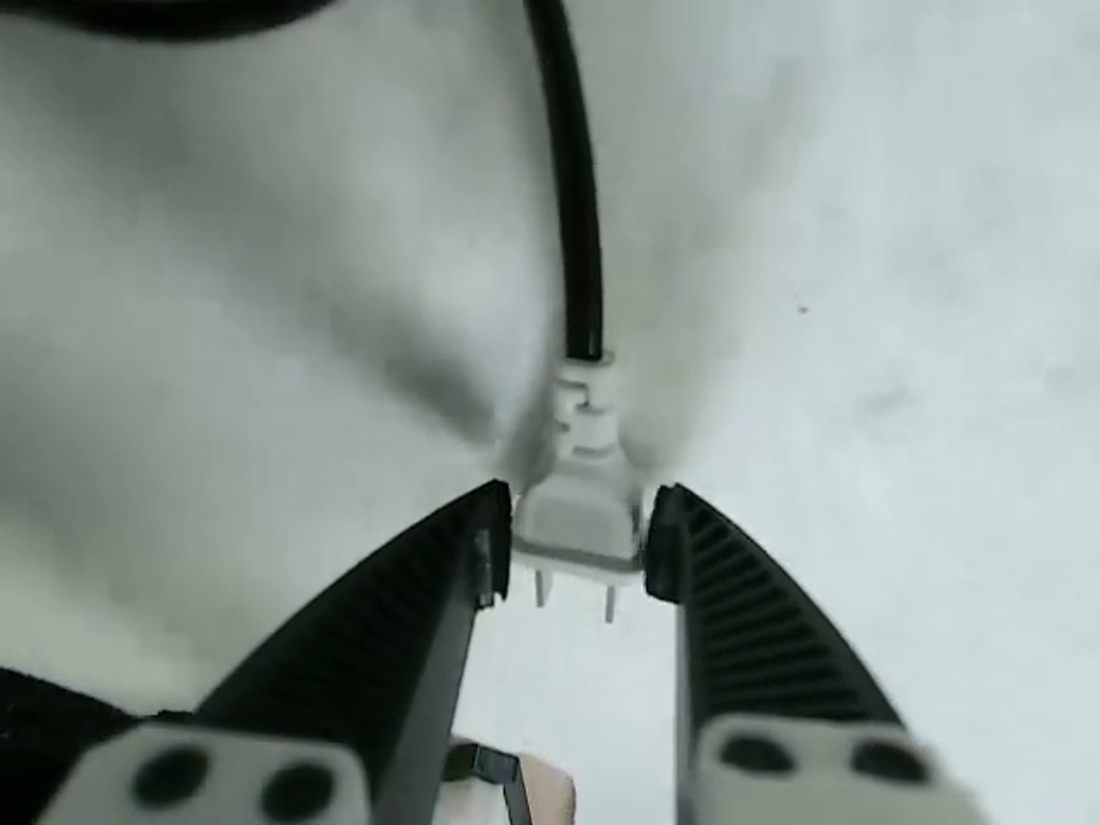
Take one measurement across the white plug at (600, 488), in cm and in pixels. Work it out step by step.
Real size ≈ 1.7 cm
Edge pixels: (528, 488), (640, 488)
Size in the image = 640 - 528 = 112 px
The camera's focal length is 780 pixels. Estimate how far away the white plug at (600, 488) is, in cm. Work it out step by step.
Distance = focal length · real size / size in the image = 780 · 1.7 / 112 = 11.8 cm
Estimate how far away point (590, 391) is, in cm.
11.0
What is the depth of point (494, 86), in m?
0.088
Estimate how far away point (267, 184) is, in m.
0.101
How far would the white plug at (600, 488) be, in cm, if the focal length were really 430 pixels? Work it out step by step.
Distance = focal length · real size / size in the image = 430 · 1.7 / 112 = 6.5 cm
